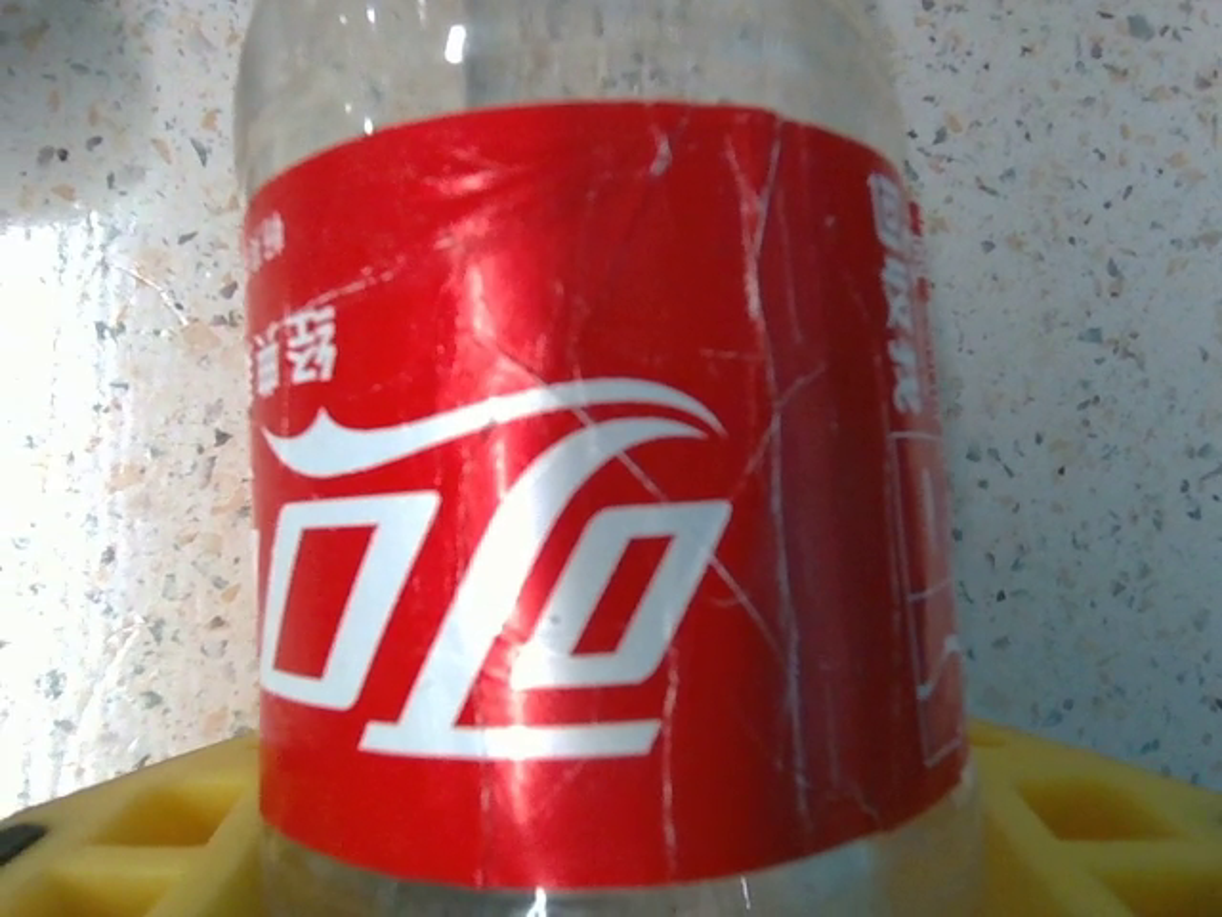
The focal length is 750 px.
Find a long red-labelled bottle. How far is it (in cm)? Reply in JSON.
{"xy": [608, 648], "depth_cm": 4.8}
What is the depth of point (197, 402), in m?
0.099
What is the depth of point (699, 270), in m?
0.051
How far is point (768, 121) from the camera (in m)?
0.054
